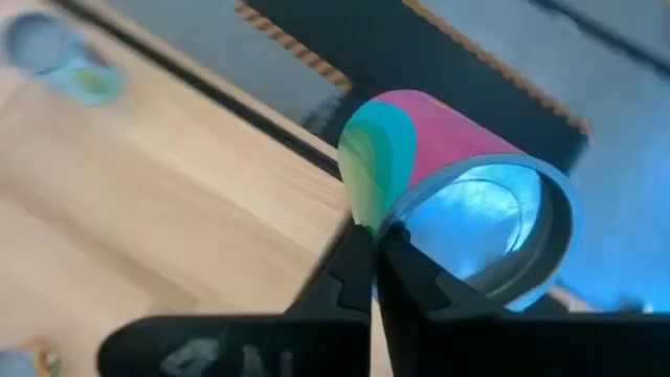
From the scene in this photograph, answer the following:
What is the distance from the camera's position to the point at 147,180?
1.287 ft

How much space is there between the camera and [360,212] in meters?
0.112

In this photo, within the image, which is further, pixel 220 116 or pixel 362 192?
pixel 220 116

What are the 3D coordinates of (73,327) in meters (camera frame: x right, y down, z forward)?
(-0.312, 0.169, 0.403)

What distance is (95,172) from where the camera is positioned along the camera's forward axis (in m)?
0.391

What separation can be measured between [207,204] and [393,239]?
1.114 feet

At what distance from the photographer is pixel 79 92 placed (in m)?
0.366

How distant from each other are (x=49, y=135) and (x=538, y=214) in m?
0.497

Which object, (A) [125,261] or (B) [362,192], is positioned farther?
(A) [125,261]

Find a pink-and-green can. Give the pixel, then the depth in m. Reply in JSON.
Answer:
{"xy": [440, 157], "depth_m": 0.103}

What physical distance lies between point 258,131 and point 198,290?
19.5 cm

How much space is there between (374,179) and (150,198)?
0.356 m

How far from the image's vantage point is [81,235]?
42.0 cm

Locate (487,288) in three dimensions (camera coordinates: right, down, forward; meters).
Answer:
(0.055, 0.037, 0.121)

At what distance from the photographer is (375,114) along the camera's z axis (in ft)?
0.483

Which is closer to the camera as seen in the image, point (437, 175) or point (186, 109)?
point (437, 175)

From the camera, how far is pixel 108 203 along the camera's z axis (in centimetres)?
38.6

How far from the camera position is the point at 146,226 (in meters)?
0.384
